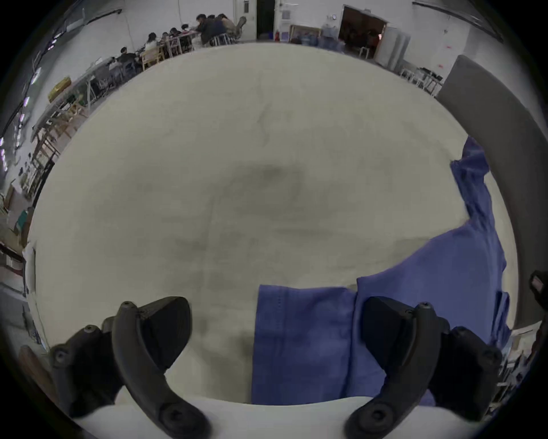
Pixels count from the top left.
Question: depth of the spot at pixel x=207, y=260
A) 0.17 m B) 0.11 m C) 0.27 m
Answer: B) 0.11 m

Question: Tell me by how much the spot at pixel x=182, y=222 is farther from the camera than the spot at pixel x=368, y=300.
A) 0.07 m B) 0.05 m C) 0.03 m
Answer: C) 0.03 m

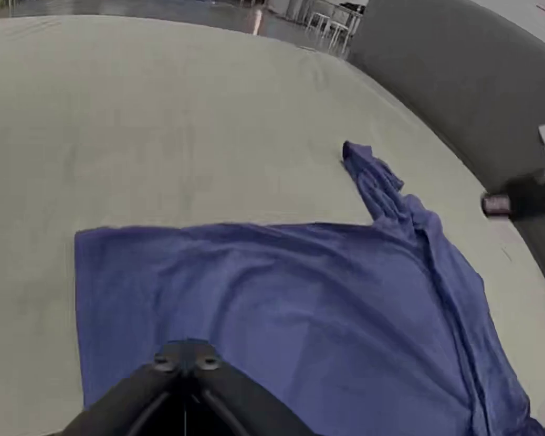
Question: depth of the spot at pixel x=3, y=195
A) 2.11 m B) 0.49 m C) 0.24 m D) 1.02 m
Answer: C) 0.24 m

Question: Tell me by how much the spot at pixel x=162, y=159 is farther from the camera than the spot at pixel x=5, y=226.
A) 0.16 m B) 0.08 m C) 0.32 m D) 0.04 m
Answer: A) 0.16 m

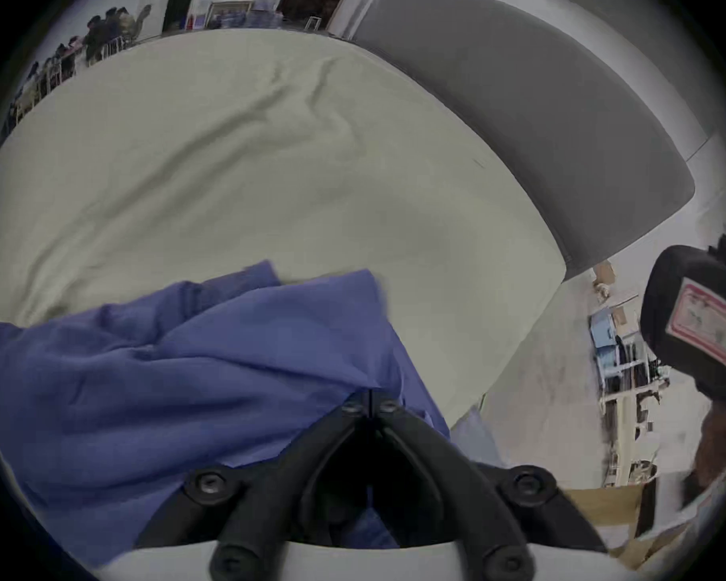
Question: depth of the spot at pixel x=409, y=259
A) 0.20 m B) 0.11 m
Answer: A) 0.20 m

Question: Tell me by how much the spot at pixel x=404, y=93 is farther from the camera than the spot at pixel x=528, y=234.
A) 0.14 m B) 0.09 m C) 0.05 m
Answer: B) 0.09 m

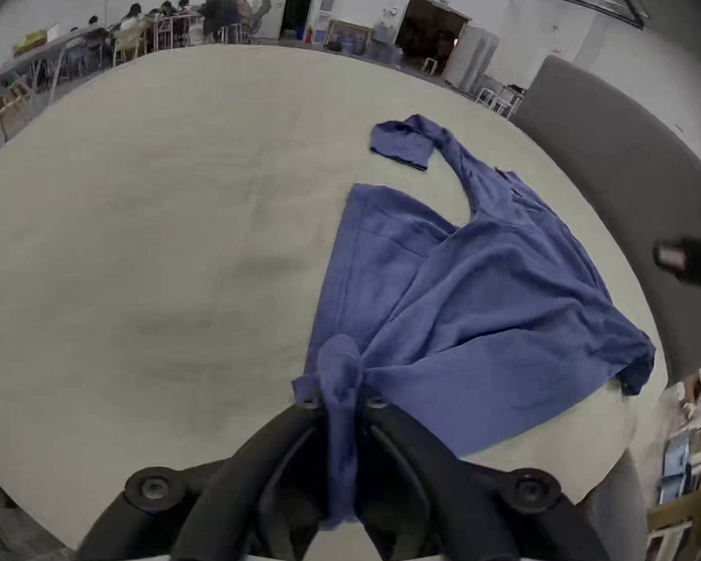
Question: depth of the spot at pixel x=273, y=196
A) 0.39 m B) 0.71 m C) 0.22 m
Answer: C) 0.22 m

